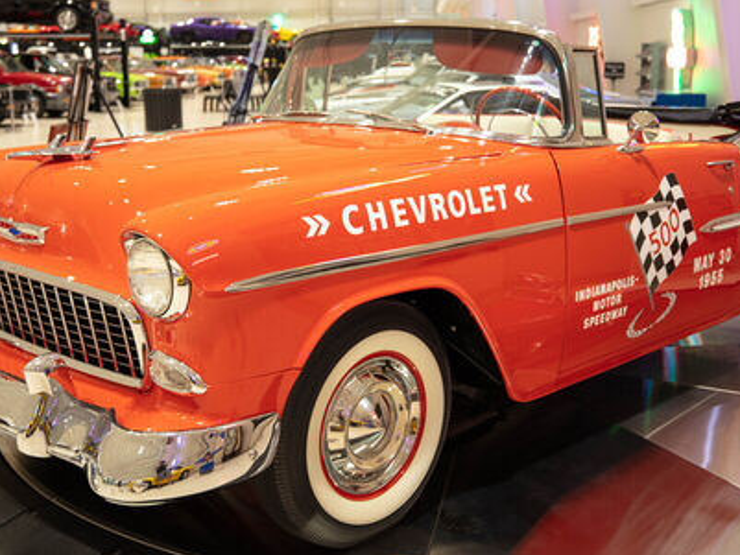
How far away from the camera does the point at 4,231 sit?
2.54 metres

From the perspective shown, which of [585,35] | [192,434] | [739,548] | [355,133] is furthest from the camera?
[585,35]

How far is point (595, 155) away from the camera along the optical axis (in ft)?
9.77

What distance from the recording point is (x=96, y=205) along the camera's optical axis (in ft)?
7.63

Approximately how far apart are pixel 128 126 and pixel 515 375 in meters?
14.1

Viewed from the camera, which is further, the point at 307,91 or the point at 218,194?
the point at 307,91

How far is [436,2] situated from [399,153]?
4103 centimetres

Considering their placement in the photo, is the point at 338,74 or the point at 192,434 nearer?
the point at 192,434

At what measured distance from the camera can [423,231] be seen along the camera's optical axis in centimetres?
241

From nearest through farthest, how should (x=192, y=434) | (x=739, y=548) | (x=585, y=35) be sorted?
(x=192, y=434)
(x=739, y=548)
(x=585, y=35)

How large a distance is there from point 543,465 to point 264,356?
1.30m

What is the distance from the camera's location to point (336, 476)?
8.05 ft

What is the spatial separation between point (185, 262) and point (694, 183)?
2.11 metres

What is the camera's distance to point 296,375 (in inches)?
86.8

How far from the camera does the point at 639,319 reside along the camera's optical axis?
317 centimetres

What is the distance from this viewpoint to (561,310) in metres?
2.82

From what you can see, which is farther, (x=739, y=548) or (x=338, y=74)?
(x=338, y=74)

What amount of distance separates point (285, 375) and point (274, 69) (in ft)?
43.4

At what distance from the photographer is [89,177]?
2.48 m

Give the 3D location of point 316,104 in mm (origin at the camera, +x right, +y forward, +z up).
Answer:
(-210, 3538, 682)

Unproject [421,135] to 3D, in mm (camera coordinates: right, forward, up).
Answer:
(175, 3043, 481)

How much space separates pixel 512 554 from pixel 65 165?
1.70 m

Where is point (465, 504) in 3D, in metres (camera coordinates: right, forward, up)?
(0.30, 2.77, -0.70)
